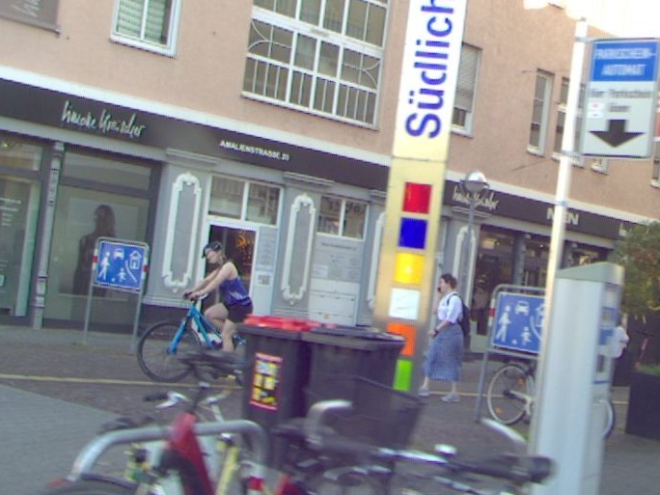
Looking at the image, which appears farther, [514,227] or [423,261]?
[514,227]

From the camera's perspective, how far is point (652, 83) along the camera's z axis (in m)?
5.75

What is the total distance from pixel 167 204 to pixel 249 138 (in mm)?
1940

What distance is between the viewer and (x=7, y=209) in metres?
16.0

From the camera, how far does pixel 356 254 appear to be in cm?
1956

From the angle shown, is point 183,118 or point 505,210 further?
point 505,210

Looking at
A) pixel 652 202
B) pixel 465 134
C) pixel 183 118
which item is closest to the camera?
pixel 183 118

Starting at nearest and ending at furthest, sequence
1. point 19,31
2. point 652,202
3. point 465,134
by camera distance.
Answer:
point 19,31 → point 465,134 → point 652,202

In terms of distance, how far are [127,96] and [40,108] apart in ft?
5.07

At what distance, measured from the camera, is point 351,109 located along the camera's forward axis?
68.6 feet

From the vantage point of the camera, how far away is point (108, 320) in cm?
1704

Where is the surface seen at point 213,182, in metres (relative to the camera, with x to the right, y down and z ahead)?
(-2.09, -1.12, 17.78)

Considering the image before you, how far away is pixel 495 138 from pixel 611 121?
1568 cm

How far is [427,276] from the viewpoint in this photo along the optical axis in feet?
27.4

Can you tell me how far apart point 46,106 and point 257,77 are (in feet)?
13.3

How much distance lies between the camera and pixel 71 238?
1657 cm

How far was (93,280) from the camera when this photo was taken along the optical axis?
1682 centimetres

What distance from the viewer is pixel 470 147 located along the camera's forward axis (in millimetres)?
20974

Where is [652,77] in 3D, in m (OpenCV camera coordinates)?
(2.00, -1.01, 5.77)

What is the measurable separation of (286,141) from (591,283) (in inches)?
294

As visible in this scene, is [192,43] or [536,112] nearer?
[192,43]

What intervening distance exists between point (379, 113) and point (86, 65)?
6.05 metres

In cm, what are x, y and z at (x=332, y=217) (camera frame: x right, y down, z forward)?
(9, -63, 2132)
